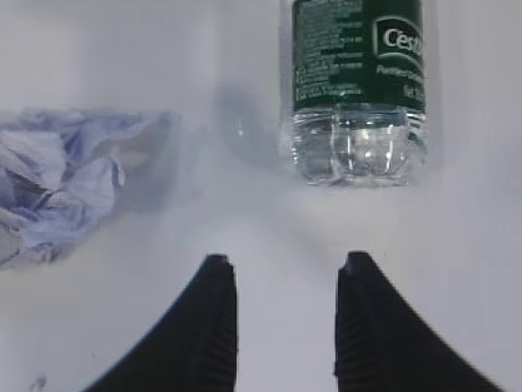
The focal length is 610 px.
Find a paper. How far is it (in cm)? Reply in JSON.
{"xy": [6, 180], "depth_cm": 25.8}
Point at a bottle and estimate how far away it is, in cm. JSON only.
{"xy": [362, 41], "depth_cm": 25.8}
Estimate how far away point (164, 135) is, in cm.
30.1
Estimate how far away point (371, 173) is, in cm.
26.1
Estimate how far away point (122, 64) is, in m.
0.31
